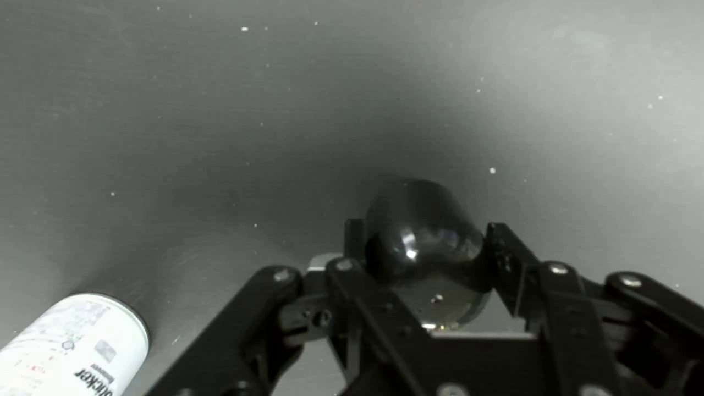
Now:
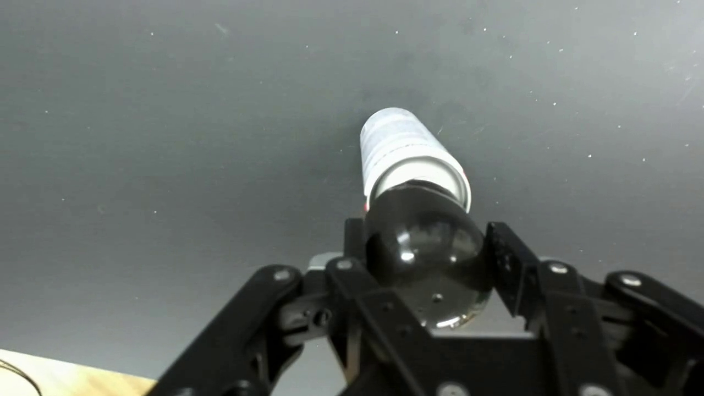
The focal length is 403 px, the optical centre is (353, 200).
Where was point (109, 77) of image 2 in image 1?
out of view
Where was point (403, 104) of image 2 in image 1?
[119, 292]
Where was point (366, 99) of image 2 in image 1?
[58, 271]
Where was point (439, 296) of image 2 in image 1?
moved
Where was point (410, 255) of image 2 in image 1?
moved
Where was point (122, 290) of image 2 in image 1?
out of view
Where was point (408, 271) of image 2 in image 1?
moved
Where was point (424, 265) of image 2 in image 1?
moved
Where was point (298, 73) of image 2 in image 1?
out of view
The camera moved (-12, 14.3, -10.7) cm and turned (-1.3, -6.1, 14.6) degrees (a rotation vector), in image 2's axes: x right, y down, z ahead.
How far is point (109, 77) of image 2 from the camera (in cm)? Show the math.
In image 1: out of view, so can't triangulate
Depth ≈ 31.3 cm
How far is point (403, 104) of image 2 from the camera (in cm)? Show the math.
In image 1: (119, 292)
Lens distortion: small
Corrected for the turn = (119, 292) rotated by (1.3, 6.1, -14.6) degrees = (201, 326)
Disparity in y = 326 − 104 = 222 px
Pixels from centre = 326 − 200 = 126 px
Depth = (focal length × move down − pixels from centre × move ahead) / disparity = (403 × 14.3 − 126 × (-10.7)) / 222 = (5762.9 − (-1348.2)) / 222 = 7111.1 / 222 = 32.0 cm
